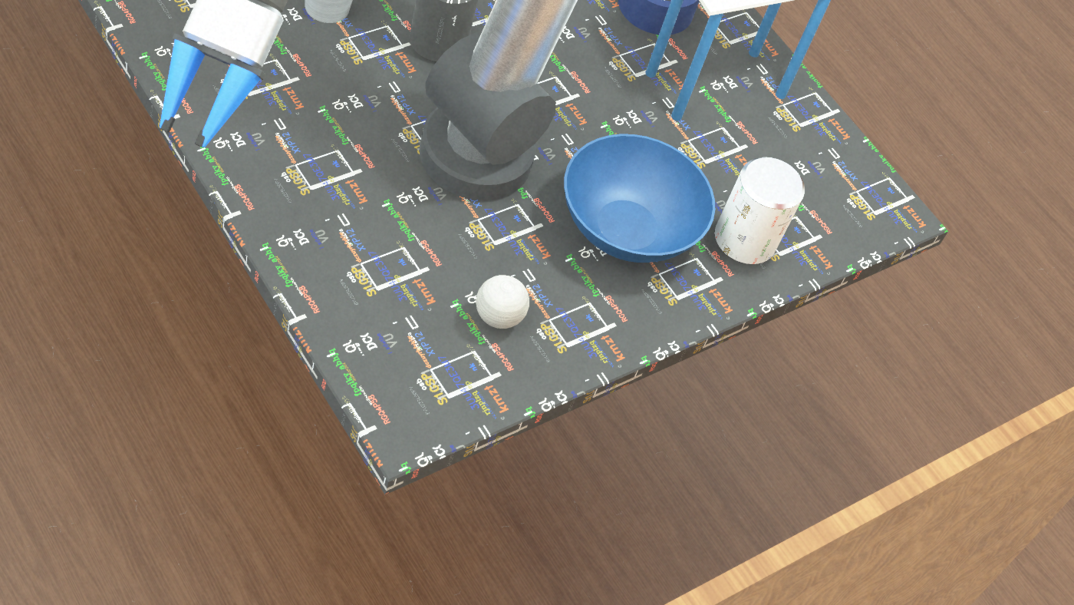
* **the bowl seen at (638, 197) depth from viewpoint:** 6.3 ft
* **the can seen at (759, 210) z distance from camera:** 5.9 ft
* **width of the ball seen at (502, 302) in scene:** 0.2 ft
